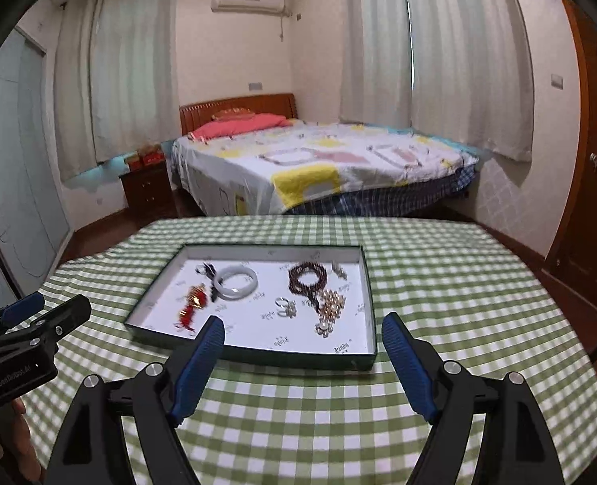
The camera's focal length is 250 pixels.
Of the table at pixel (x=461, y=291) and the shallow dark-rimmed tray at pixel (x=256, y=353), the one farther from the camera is the table.
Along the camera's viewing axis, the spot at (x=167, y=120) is 1.936m out.
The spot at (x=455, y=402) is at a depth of 0.053m.
